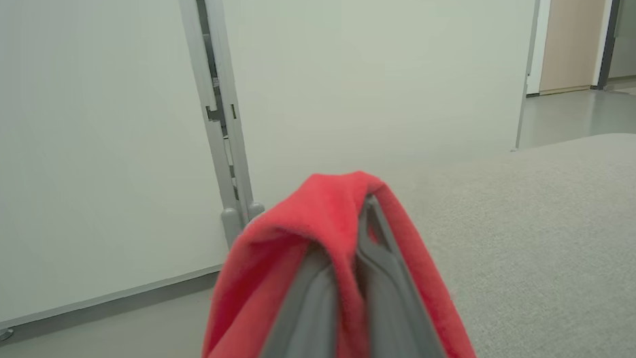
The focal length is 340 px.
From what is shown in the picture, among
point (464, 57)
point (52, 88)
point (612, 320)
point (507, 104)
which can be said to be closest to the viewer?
point (612, 320)

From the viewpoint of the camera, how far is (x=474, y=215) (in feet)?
1.59

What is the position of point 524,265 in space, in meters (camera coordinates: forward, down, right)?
(0.378, 0.103, 0.244)

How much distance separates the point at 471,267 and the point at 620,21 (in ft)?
14.30

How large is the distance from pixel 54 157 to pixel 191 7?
430mm

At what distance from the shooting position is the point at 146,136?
772 millimetres

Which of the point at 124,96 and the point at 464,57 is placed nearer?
the point at 124,96

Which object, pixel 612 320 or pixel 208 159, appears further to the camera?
pixel 208 159

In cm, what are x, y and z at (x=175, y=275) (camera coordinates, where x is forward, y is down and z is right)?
(90.1, 25.6, -37.4)

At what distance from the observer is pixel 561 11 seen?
9.451 ft

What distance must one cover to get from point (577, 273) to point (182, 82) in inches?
31.21

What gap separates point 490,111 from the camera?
3.488 feet

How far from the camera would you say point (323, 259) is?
3.21 inches

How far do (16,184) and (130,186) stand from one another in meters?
0.21

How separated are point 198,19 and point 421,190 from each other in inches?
23.43

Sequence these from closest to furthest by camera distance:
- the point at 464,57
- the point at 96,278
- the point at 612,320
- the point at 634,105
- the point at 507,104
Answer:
the point at 612,320
the point at 96,278
the point at 464,57
the point at 507,104
the point at 634,105

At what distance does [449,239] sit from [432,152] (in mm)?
654

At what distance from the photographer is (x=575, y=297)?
332 millimetres

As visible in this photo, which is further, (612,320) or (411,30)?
(411,30)

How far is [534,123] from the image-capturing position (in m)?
2.38

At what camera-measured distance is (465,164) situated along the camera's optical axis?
2.237 feet

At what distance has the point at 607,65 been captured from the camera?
127.06 inches

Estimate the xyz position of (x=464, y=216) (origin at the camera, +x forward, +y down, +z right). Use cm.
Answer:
(48.8, 5.6, 22.0)
